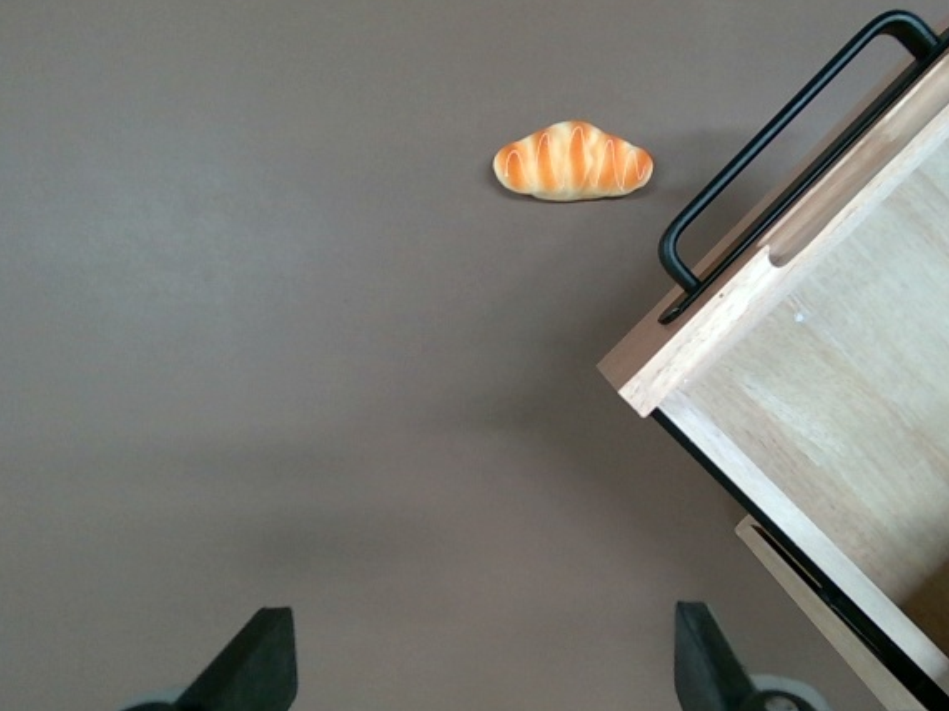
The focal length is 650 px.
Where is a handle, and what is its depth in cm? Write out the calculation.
Location: (899, 25)
Opposite edges: (670, 273), (922, 21)
Apparent size = √((922 - 670)² + (273 - 21)²) = 356 px
Real size ≈ 16.1 cm
Depth = focal length × real size / apparent size = 650 × 16.1 / 356 = 29.4 cm
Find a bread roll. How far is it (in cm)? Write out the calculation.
Location: (570, 160)
Opposite edges: (495, 160), (651, 160)
Apparent size = 651 - 495 = 156 px
Real size ≈ 13.3 cm
Depth = focal length × real size / apparent size = 650 × 13.3 / 156 = 55.4 cm
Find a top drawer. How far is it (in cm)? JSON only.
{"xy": [863, 372], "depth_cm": 37.1}
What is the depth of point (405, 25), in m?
0.556
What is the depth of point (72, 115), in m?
0.567
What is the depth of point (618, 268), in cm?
57.0
